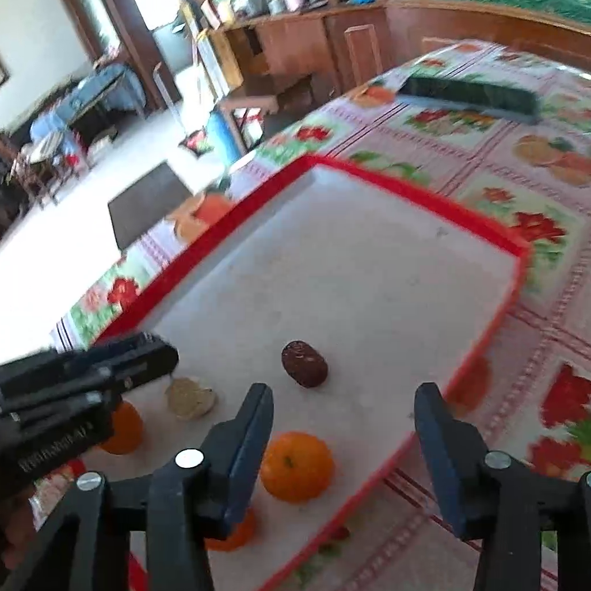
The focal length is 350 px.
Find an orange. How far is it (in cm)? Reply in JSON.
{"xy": [296, 466], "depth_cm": 14.5}
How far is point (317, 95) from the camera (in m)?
1.349
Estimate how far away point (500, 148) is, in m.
0.286
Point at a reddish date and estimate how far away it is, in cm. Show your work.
Location: (305, 363)
Opposite edges: (284, 346), (324, 382)
Size in pixels = √((324 − 284)² + (382 − 346)²) = 54 px
Actual size ≈ 3.0 cm
Distance from the camera = focal length × actual size ÷ size in pixels = 350 × 3.0 ÷ 54 = 19.4 cm
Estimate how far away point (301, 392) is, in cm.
19.5
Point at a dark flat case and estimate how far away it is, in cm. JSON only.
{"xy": [466, 91], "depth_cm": 33.6}
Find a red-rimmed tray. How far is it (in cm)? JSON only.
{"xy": [496, 239], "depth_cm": 20.4}
